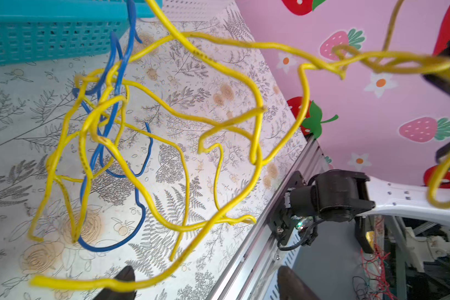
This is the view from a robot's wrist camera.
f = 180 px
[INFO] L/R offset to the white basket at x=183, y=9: left 3.8 cm
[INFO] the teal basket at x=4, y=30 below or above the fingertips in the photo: above
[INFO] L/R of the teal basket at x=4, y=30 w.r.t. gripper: left
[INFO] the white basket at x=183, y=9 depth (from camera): 32.8 cm
